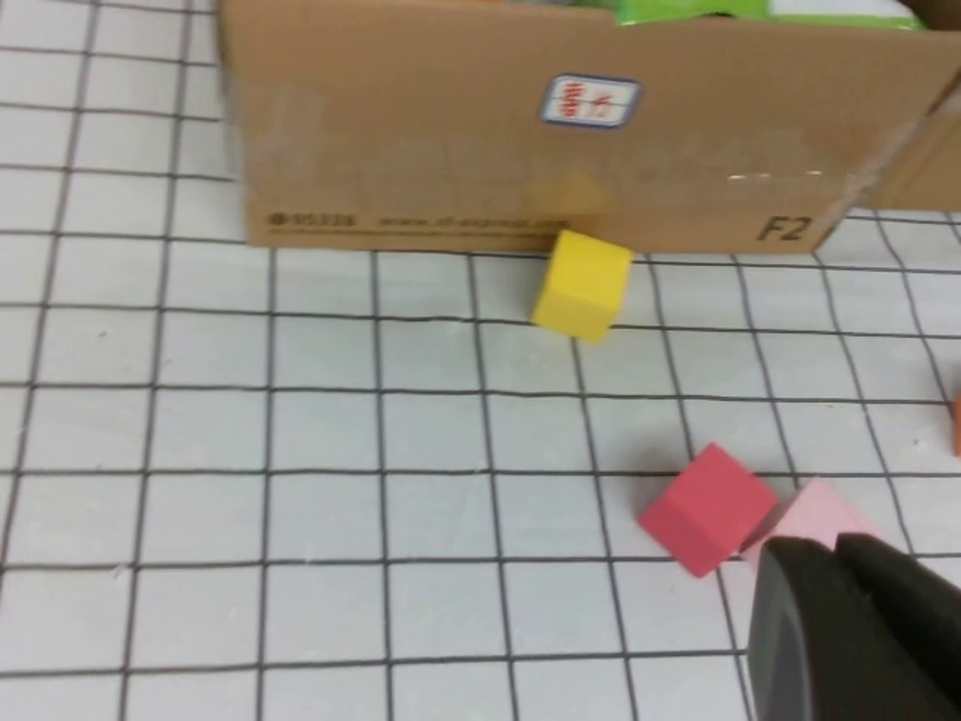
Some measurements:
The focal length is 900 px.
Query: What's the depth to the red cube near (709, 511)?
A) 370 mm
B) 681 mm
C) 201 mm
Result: A) 370 mm
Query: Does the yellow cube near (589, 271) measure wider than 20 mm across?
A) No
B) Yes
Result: B) Yes
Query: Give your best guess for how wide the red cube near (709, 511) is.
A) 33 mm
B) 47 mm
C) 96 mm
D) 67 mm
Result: B) 47 mm
